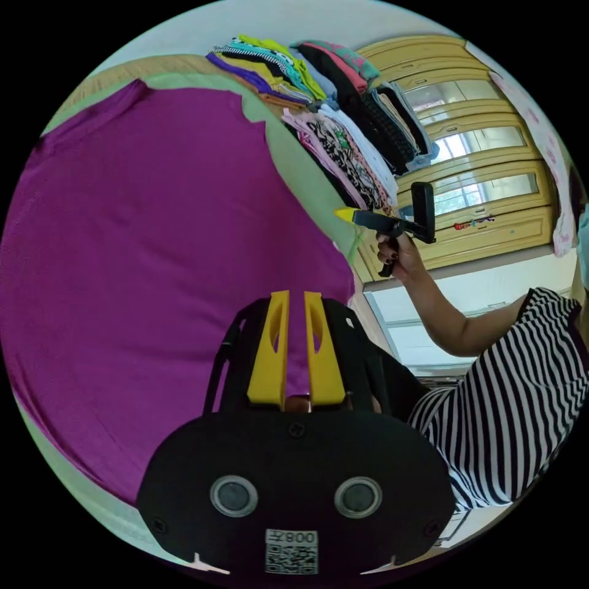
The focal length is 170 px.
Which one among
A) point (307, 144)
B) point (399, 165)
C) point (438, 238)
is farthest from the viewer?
point (438, 238)

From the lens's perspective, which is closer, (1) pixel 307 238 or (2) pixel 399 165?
(1) pixel 307 238

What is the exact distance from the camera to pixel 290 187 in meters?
0.294

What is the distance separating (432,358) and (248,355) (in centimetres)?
269.1

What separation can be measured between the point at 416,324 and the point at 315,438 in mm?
1999

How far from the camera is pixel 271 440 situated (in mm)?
44

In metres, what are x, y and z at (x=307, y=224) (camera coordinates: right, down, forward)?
(0.020, -0.135, 0.291)

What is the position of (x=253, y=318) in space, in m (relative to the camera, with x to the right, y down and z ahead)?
(-0.025, 0.011, 0.098)

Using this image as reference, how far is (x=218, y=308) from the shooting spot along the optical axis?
6.85 inches

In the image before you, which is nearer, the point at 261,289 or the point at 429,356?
the point at 261,289

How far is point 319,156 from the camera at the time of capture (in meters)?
0.374

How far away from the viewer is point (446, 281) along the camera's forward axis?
108.3 centimetres

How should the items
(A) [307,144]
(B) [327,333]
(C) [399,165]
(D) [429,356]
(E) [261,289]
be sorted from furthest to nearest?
(D) [429,356]
(C) [399,165]
(A) [307,144]
(E) [261,289]
(B) [327,333]

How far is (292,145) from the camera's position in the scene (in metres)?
0.334

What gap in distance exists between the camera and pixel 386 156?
1.776ft

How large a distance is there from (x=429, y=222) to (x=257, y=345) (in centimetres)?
34.6

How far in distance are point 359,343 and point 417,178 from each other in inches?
52.94

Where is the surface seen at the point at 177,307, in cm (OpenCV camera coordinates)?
(-11.4, 0.7, 14.3)

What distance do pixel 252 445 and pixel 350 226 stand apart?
0.508m

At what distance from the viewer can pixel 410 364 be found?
7.027ft

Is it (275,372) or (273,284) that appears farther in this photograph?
(273,284)

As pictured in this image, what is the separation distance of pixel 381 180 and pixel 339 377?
514mm

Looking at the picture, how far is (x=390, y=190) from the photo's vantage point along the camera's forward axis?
15.23 inches
